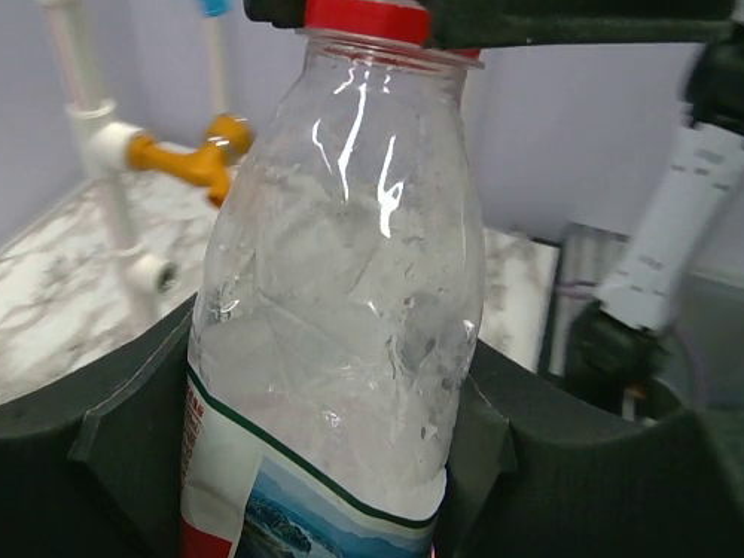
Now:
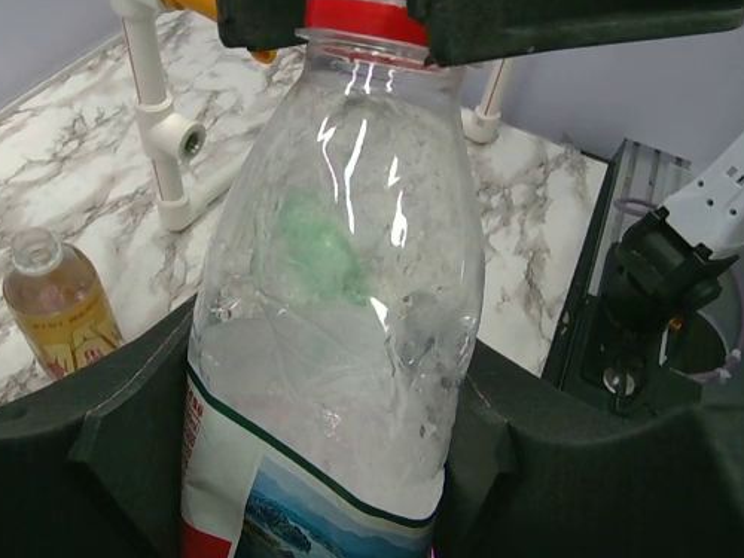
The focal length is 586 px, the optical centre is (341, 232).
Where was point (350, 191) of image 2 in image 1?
moved
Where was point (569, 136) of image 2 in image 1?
[518, 224]
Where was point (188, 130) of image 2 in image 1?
[161, 267]
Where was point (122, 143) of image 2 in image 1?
[102, 280]
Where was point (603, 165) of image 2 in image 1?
[552, 249]
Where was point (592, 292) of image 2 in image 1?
[556, 372]
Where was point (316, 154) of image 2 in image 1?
moved
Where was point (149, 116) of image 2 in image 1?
[123, 259]
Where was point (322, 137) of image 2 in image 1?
moved
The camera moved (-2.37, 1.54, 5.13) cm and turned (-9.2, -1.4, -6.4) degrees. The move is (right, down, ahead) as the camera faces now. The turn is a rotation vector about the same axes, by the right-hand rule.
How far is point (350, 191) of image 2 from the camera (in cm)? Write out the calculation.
Same point in image 1: it moved, so can't triangulate
Estimated depth ≈ 8.9 cm
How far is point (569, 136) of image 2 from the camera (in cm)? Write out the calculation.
Same point in image 1: (518, 224)
Lens distortion: small
With the camera's turn undone = (518, 224) rotated by (9.2, 1.4, 6.4) degrees = (541, 150)
Shift in x = 541 - 569 = -28 px
Pixels from centre = 541 - 341 = 200 px
Depth = (focal length · move right - pixels from centre · move ahead) / shift = (586 · (-2.37) - 200 · 5.13) / (-28) = (-1388.82 - 1026) / (-28) = -2414.82 / (-28) = 86.2 cm
